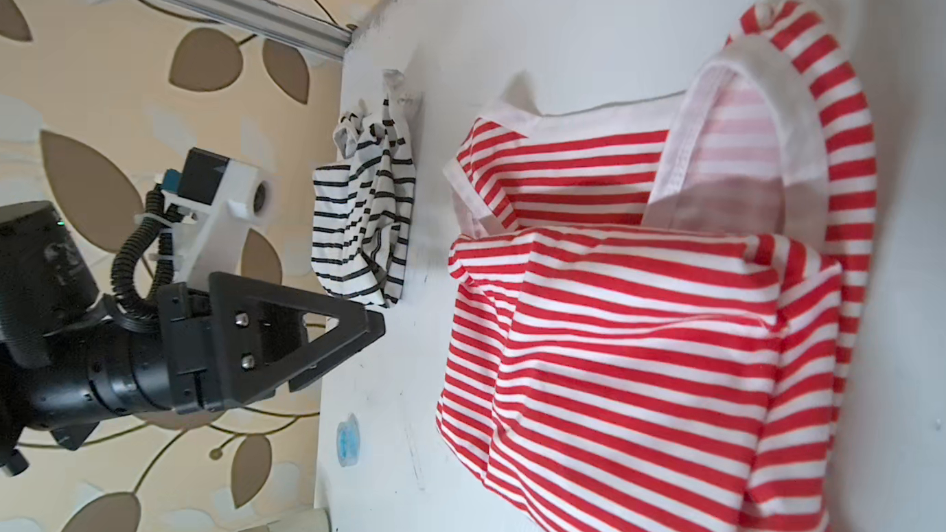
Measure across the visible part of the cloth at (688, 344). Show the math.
Physical span ≈ 20.2 cm
Opposite edges: (452, 335), (850, 351)
Span in the image = sqrt((850 - 452)^2 + (351 - 335)^2) = 398 px
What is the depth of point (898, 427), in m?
0.141
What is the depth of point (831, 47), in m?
0.139
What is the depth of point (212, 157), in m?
0.294
